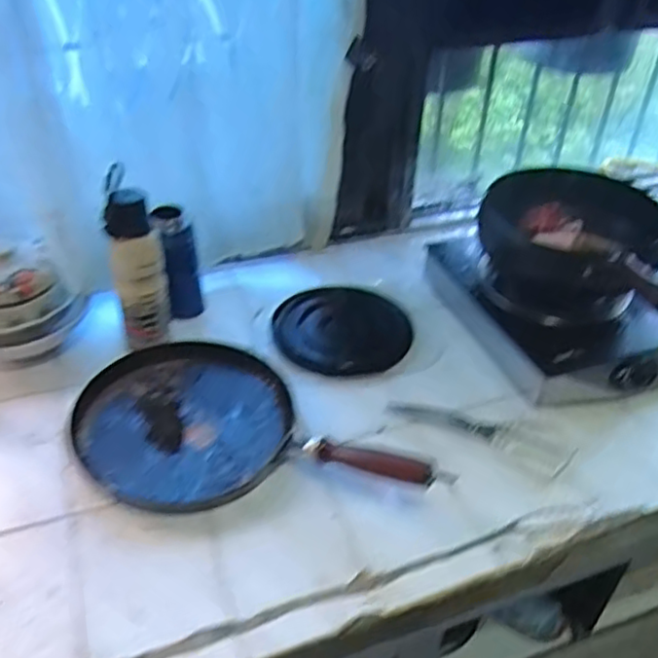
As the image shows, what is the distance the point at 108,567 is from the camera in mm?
719

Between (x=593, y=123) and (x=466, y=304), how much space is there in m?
0.63

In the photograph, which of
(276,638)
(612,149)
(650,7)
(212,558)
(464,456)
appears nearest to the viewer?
(276,638)

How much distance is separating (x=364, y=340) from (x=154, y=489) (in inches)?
15.15

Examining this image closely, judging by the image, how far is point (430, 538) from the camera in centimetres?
76.3

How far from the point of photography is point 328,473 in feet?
2.67

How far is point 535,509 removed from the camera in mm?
784

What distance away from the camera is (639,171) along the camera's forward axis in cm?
141.8

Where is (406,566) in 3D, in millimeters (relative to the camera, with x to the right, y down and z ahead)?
(86, 264, 732)

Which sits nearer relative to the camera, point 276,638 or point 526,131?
point 276,638

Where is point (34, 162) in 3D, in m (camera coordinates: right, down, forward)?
(-0.422, -0.239, 0.943)

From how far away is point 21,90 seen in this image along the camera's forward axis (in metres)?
0.90

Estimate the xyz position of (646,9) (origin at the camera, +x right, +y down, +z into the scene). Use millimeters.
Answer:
(615, -619, 1274)

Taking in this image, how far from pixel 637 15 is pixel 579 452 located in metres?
0.92

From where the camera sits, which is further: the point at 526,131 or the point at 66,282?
the point at 526,131

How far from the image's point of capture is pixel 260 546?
75.7 cm

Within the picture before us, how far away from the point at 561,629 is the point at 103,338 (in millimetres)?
1025

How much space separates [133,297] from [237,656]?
1.541ft

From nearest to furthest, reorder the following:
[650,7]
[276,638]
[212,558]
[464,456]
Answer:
1. [276,638]
2. [212,558]
3. [464,456]
4. [650,7]

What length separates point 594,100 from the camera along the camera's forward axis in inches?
53.55

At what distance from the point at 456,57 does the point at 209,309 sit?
648mm

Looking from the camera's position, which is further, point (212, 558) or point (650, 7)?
point (650, 7)

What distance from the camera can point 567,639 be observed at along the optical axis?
1.28m
